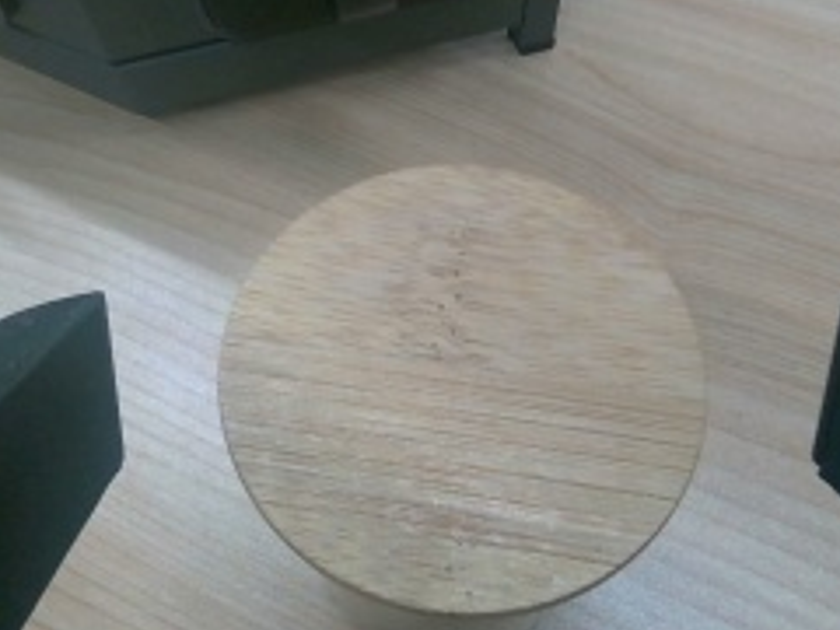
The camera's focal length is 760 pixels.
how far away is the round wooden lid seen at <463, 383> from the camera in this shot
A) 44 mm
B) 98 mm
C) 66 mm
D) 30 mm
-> B) 98 mm
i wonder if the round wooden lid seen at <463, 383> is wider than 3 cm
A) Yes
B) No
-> A) Yes
